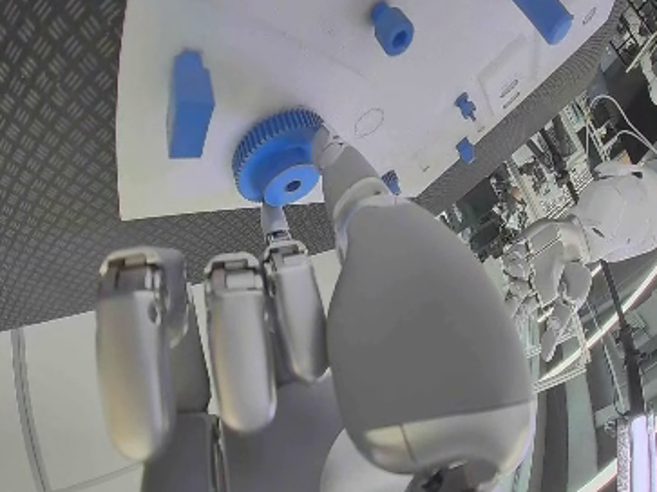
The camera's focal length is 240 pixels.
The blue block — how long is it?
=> 3.3 cm
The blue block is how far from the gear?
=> 6.5 cm
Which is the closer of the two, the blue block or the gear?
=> the blue block
